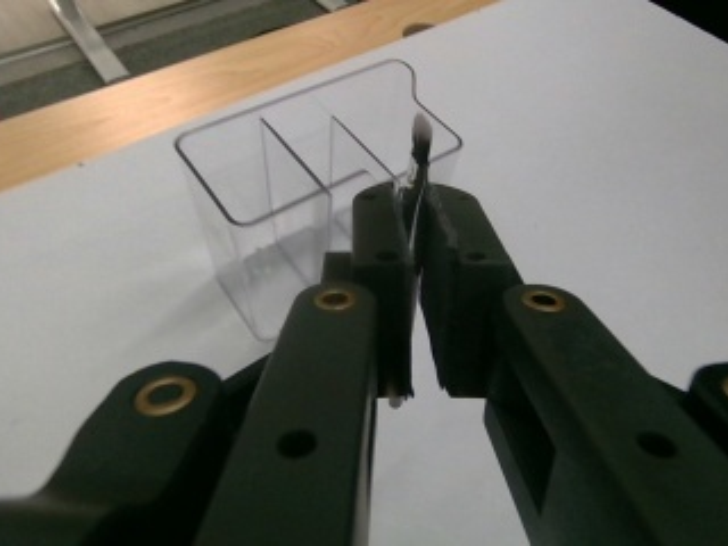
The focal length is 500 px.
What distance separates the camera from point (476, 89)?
0.43 metres

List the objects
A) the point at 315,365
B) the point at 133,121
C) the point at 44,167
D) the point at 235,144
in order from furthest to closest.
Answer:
1. the point at 133,121
2. the point at 44,167
3. the point at 235,144
4. the point at 315,365

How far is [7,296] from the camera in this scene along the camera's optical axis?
0.28 m

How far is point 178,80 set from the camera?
1.428 feet

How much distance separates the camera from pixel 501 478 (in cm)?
24.1

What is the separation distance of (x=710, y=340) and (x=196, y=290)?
0.31 meters

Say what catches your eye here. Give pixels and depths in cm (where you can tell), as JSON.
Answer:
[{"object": "stick", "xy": [419, 171], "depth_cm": 11.3}, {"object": "organizer", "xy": [276, 194]}]

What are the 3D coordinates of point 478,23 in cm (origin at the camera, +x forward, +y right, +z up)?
(48.7, 11.5, 24.9)

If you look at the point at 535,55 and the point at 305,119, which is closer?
the point at 305,119

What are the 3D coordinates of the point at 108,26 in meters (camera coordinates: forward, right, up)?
(1.571, -0.802, 0.775)

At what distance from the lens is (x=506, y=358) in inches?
3.16

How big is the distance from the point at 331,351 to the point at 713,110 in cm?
51.6

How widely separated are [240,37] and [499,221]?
1535mm

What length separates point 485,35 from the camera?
0.48m

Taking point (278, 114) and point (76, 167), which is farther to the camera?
point (76, 167)

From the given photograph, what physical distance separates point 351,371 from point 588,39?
1.767 ft

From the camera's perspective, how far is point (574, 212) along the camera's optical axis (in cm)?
35.0

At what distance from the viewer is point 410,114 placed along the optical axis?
0.900ft
